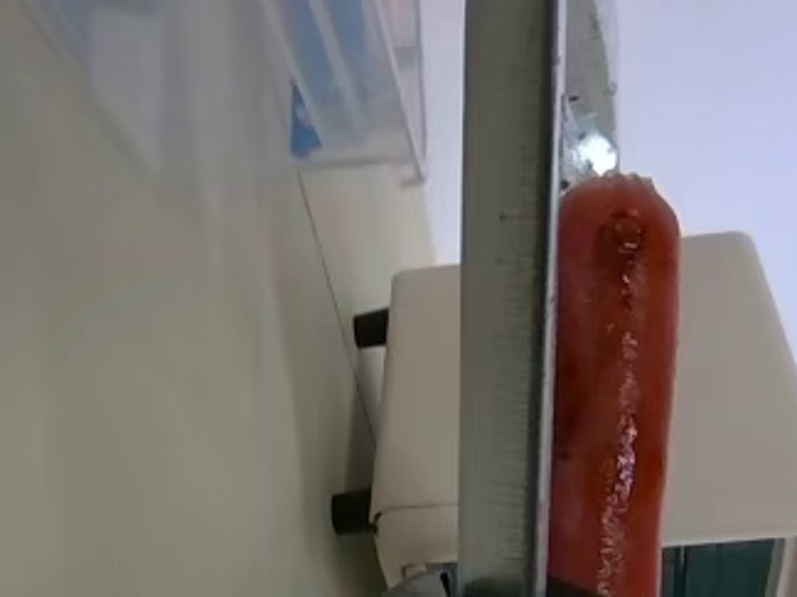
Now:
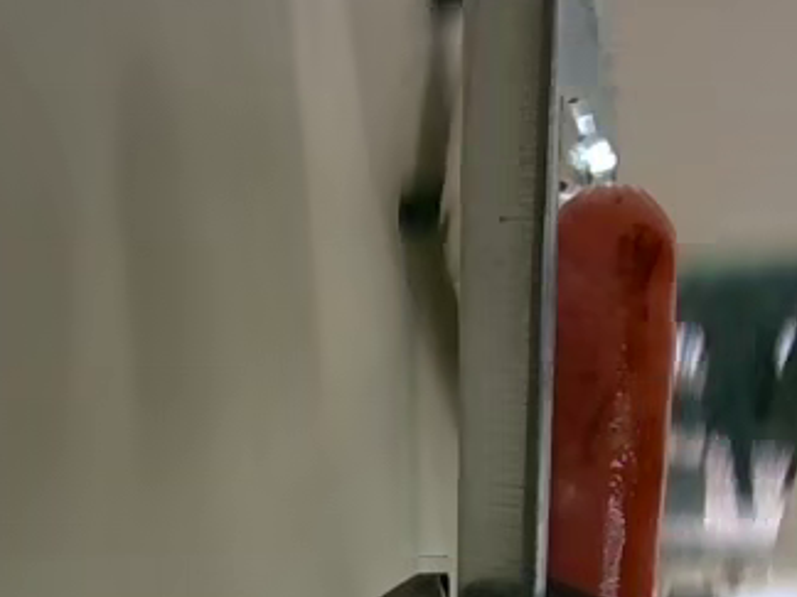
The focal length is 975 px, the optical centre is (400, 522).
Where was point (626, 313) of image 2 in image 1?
moved
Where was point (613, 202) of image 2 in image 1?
on the gripper
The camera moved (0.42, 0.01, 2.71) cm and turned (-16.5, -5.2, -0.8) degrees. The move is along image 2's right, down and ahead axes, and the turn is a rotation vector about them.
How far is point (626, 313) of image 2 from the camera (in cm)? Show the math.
Same point in image 1: it moved, so can't triangulate
Estimated depth ≈ 11.5 cm
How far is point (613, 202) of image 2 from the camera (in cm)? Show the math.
Same point in image 1: it moves with the camera, so can't triangulate
Estimated depth ≈ 11.5 cm
